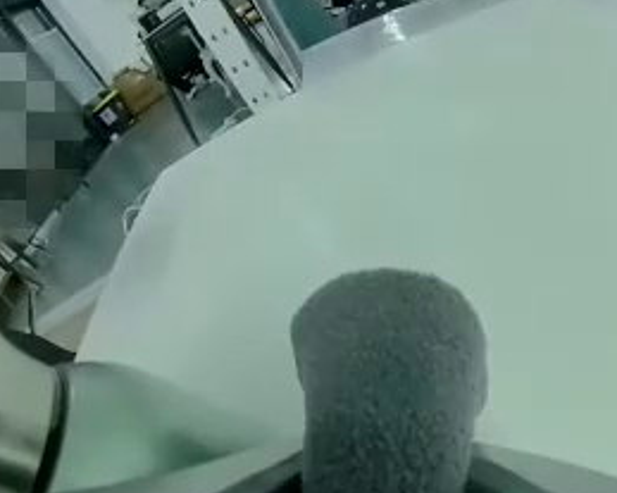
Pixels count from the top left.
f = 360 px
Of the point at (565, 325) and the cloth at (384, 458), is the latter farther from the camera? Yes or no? no
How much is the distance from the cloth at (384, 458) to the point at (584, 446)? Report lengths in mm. That's roughly 86 millimetres.
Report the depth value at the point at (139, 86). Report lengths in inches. Its depth is about 164.5 inches.
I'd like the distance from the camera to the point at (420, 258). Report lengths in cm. 18.3 centimetres from the camera.
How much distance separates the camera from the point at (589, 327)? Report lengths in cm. Depth: 11.1 centimetres.
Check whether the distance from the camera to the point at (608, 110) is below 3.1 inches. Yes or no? no
